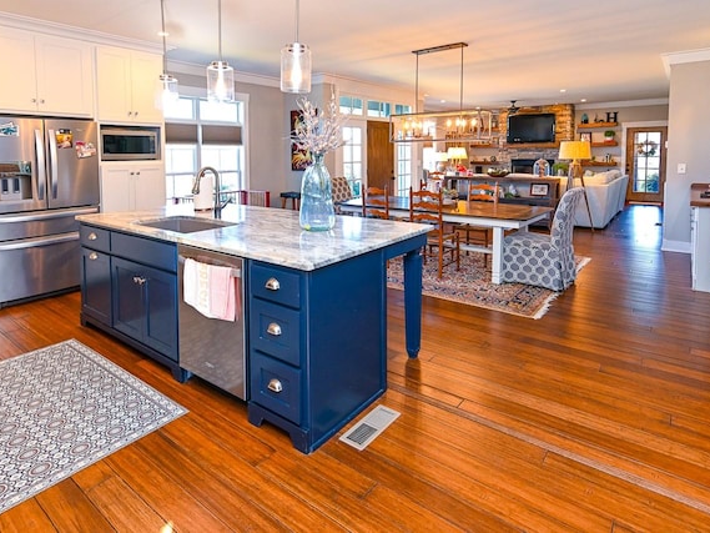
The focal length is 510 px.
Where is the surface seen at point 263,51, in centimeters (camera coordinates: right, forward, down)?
(-110, 619, -259)

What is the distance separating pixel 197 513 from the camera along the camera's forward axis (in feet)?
6.32

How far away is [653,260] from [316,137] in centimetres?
534

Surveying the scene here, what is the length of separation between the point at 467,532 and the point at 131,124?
16.6 feet

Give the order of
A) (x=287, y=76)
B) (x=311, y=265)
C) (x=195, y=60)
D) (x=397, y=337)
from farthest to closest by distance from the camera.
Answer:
(x=195, y=60) → (x=397, y=337) → (x=287, y=76) → (x=311, y=265)

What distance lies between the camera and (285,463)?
2.24 meters

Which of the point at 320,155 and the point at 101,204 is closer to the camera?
the point at 320,155

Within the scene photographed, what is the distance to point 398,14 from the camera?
15.3 feet

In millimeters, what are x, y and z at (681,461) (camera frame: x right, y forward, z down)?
(1424, 2218, 848)

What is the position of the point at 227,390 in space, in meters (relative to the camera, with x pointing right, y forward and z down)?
(-0.67, 2.72, 0.65)

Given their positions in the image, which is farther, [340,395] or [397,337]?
[397,337]

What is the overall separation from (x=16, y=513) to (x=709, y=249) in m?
5.50

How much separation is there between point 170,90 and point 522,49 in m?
4.41

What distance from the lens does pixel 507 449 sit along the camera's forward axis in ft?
7.63

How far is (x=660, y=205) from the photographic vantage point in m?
12.6

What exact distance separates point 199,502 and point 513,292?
366 cm

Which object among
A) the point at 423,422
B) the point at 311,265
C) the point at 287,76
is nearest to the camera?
the point at 311,265

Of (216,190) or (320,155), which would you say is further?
(216,190)

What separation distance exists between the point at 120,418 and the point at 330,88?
646cm

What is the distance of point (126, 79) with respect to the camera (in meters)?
5.23

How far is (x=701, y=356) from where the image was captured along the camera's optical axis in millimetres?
3357

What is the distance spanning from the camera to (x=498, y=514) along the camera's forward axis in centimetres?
191

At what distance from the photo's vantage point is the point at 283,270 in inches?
90.5
